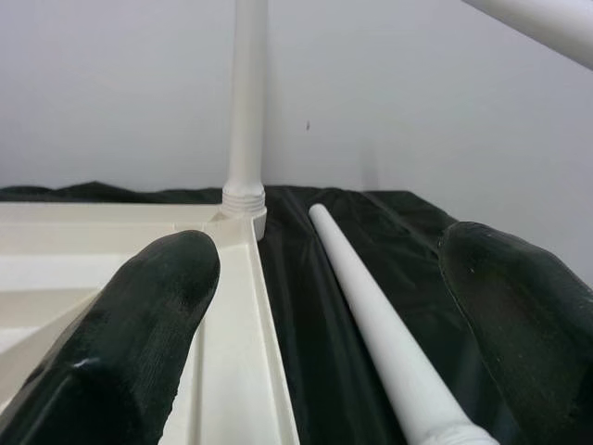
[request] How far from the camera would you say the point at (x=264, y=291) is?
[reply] 29.7 cm.
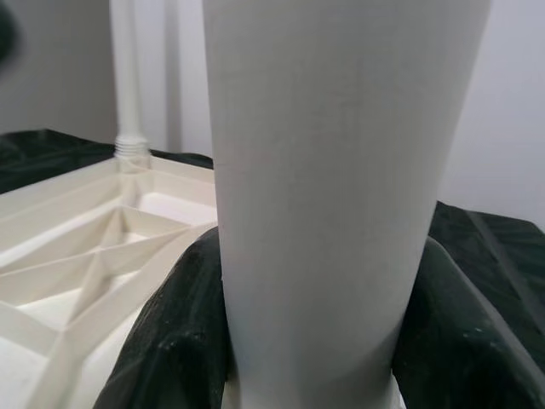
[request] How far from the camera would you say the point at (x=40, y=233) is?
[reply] 35.8 cm.
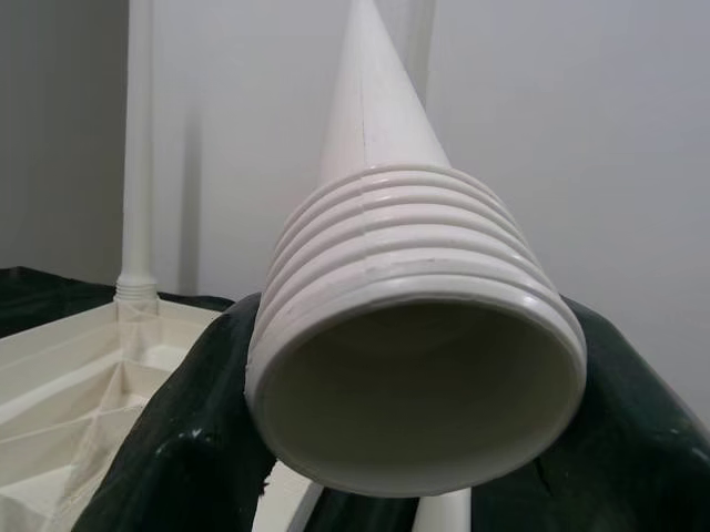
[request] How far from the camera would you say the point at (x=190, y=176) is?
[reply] 66.6 cm.
